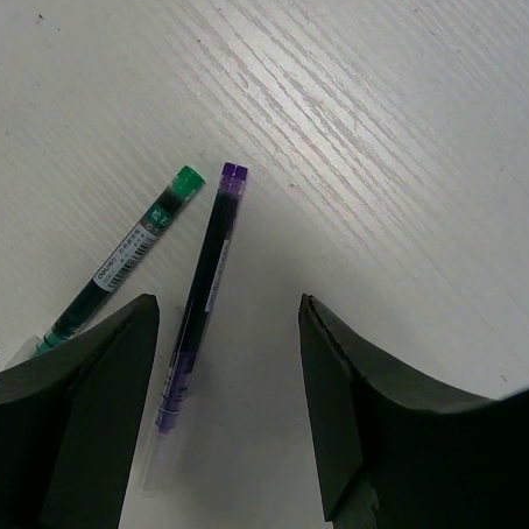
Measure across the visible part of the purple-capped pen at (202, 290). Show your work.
Physical span ~ 14.4 cm
Opposite edges: (152, 490), (234, 165)
Apparent span = sqrt((234 - 152)**2 + (490 - 165)**2) = 335 px
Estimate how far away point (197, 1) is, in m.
0.17
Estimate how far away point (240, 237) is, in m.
0.18
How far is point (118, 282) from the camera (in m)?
0.18
